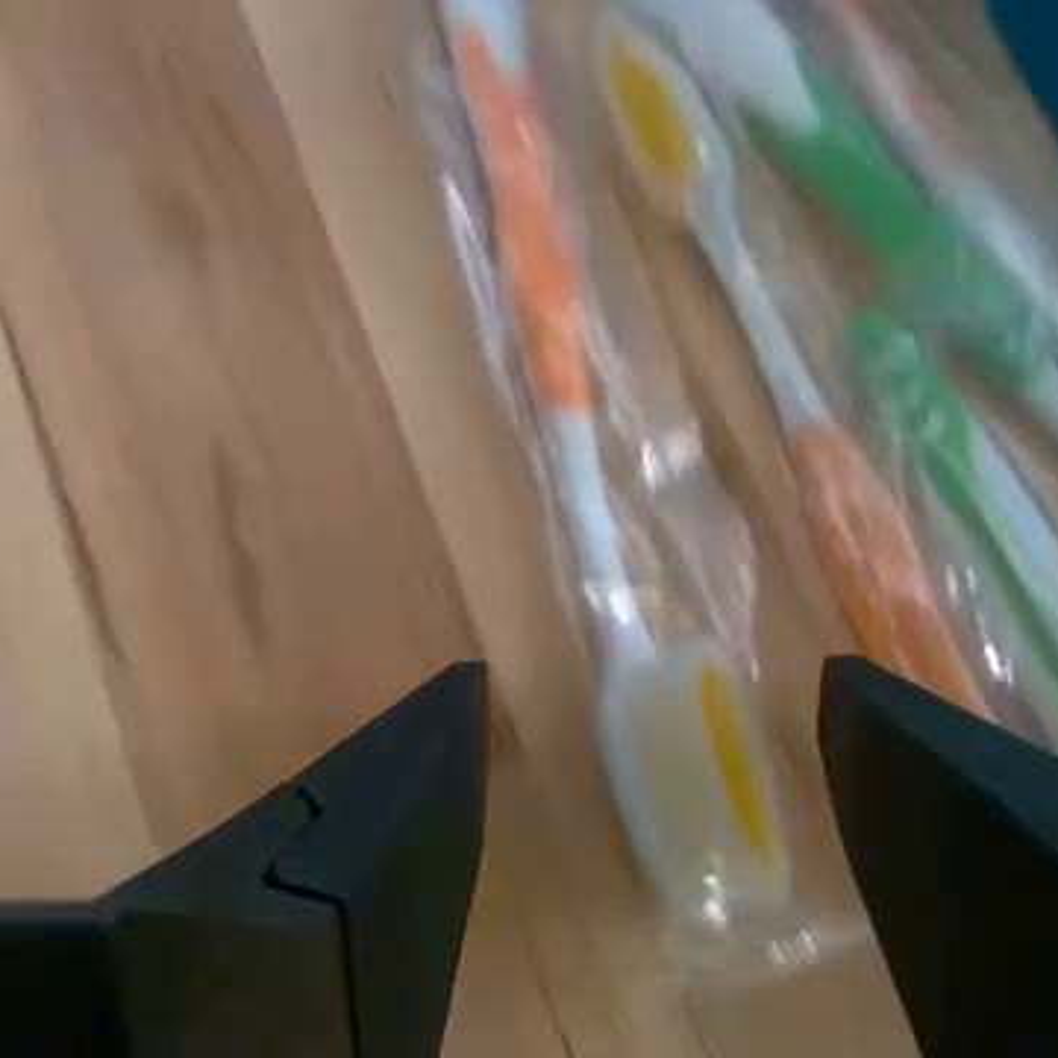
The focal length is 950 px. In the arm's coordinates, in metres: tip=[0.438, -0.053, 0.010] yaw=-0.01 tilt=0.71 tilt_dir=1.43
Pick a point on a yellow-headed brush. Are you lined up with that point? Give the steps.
Yellow-headed brush: at (715, 759)
Going straight down, the gripper lands at: (655, 703)
Gap right in the image ≈ 0.008 m
Gap up in the image ≈ -0.006 m
Image right, in the arm's axes = (cos(yaw), sin(yaw)) = (cos(-0.01), sin(-0.01)) = (1.000, -0.010)
Image up, in the arm's axes = (-sin(yaw), cos(yaw)) = (0.010, 1.000)
Move = gap right × image right + gap up × image up = 0.008 × (1.000, -0.010) + (-0.006) × (0.010, 1.000) = (0.008, -0.006) m
Goal = tip + move = (0.438, -0.053) + (0.008, -0.006) = (0.446, -0.059) m
Length of the move = √(0.008² + (-0.006)²) = 0.010 m
Lined up (within 0.02 m)? 0.010 < 0.02, so yes
